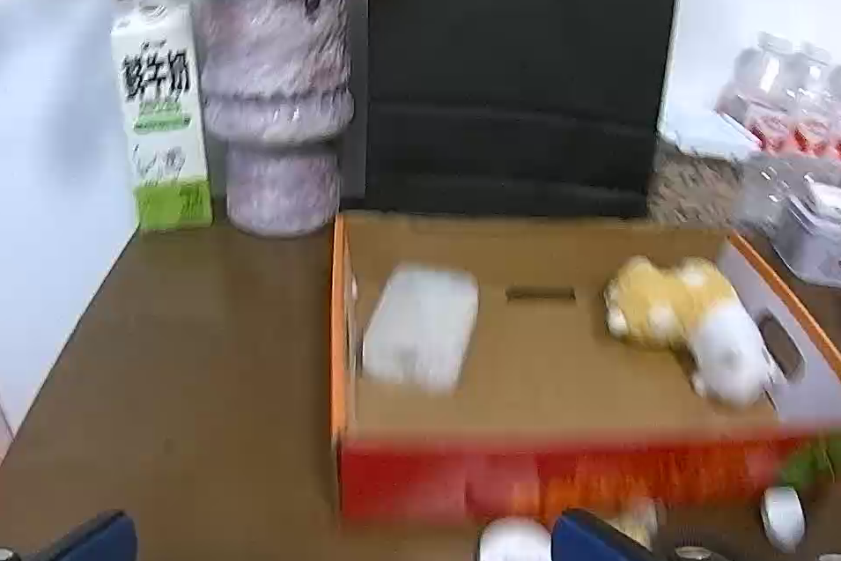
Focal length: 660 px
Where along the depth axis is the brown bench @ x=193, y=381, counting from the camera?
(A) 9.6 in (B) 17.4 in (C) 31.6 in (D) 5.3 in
(B)

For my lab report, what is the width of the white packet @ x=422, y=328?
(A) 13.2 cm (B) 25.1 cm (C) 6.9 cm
(C)

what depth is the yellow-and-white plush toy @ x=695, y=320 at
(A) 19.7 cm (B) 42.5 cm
(B)

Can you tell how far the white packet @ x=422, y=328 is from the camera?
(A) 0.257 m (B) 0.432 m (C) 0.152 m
(B)

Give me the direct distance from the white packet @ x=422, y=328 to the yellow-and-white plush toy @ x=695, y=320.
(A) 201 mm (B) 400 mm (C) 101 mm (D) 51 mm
(A)

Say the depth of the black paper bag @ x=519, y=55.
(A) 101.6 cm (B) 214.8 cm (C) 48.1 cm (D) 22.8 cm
(C)

